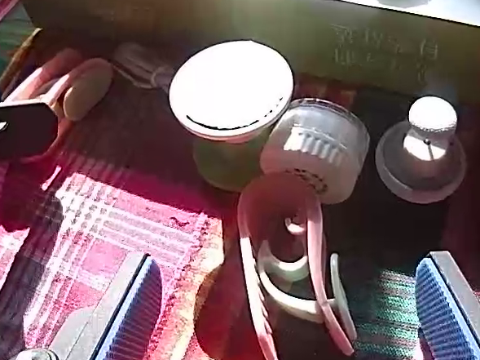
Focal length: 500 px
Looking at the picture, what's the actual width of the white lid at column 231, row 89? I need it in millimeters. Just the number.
34
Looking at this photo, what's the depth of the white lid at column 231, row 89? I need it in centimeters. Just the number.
13.5
